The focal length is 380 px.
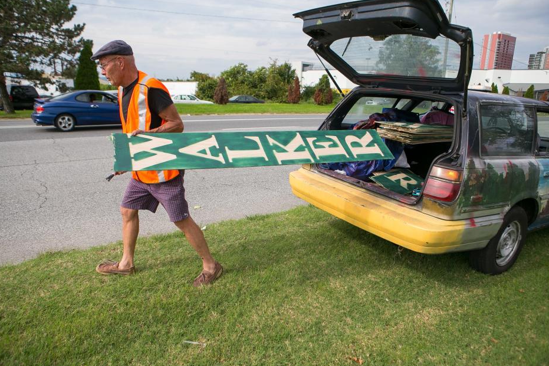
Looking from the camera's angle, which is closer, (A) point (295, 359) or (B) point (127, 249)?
(A) point (295, 359)

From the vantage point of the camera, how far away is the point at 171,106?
2828 mm

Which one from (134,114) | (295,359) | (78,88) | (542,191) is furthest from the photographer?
(78,88)

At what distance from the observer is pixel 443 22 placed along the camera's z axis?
9.12 feet

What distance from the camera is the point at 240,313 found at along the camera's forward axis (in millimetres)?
2761

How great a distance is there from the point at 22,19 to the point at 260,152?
18974 millimetres

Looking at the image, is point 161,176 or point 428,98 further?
point 428,98

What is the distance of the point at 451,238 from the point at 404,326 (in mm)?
736

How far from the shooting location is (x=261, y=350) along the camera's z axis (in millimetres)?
2415

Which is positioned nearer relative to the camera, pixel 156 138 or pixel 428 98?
pixel 156 138

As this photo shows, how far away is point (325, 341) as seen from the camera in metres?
2.52

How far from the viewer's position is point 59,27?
59.8 feet

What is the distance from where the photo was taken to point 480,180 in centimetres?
297

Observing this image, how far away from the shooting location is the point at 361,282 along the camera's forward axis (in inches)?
128

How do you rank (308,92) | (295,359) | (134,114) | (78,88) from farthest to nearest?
(308,92), (78,88), (134,114), (295,359)

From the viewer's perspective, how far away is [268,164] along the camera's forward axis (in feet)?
9.10

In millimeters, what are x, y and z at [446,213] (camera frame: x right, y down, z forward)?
(1294, 231, 2915)

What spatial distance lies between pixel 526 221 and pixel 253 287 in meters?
2.54

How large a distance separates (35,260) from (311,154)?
2612 mm

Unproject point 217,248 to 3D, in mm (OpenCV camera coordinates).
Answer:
(-561, 641, 3766)

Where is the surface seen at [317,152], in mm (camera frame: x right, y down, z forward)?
(340, -243, 3048)

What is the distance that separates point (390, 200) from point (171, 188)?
1807 mm

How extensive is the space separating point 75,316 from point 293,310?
1.52 meters
